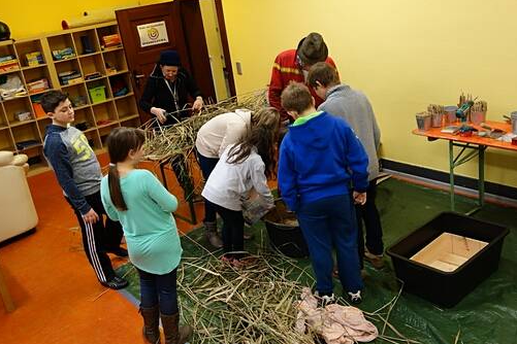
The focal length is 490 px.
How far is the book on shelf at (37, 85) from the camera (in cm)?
671.5
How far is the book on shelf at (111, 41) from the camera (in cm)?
714.3
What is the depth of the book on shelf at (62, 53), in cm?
684.0
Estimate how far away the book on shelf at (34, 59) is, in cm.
665.2
